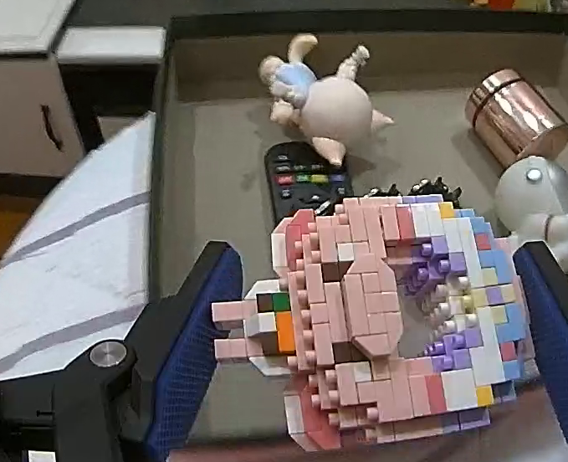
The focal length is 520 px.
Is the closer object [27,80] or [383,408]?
[383,408]

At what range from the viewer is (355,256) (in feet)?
0.318

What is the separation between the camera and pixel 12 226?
1.105 meters

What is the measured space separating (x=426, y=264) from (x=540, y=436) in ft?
0.551

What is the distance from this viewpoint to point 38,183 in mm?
1103

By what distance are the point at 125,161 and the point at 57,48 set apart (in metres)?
0.668

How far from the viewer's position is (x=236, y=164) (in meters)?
0.291

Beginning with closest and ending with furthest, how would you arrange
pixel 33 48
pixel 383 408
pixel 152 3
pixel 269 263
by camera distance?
pixel 383 408 < pixel 269 263 < pixel 33 48 < pixel 152 3

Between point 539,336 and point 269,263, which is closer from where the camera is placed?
point 539,336

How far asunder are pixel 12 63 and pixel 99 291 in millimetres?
746

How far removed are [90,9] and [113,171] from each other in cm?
75.4

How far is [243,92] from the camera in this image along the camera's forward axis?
318mm

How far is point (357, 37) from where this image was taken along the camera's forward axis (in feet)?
0.990

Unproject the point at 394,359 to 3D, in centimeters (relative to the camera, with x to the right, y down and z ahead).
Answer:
(1.9, 2.4, 9.1)

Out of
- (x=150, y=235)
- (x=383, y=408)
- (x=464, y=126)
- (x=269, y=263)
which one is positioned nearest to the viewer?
(x=383, y=408)

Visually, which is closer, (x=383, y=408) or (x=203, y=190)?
(x=383, y=408)

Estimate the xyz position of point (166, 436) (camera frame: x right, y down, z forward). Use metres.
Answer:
(-0.020, 0.034, 0.079)

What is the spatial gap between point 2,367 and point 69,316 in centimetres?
4.5

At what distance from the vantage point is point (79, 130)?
967 mm

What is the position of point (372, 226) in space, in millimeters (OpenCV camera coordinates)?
(17, -1, 100)

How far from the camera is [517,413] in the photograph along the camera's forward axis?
216 millimetres

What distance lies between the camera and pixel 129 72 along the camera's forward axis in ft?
2.782

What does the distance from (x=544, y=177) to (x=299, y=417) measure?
193mm
